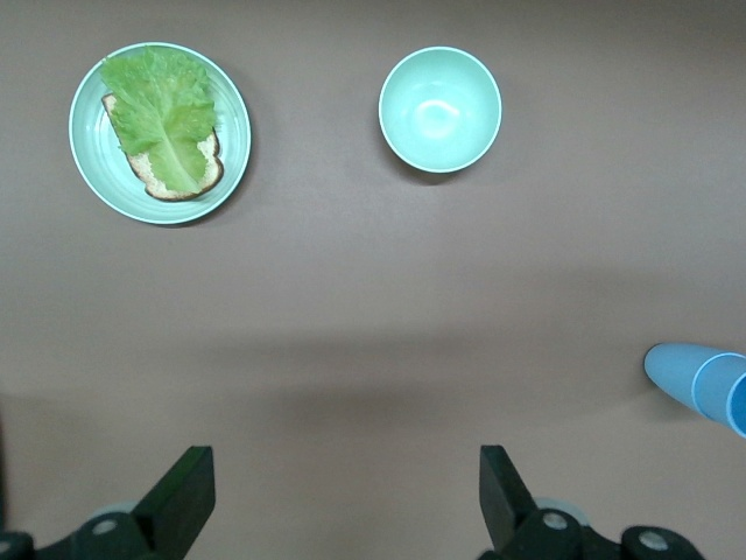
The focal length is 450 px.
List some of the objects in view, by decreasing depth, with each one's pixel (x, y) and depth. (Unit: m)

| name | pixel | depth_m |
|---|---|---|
| mint green bowl | [440, 107] | 0.527 |
| mint green plate | [98, 156] | 0.508 |
| bread slice | [140, 163] | 0.503 |
| green lettuce leaf | [164, 106] | 0.487 |
| blue plastic cup | [711, 382] | 0.468 |

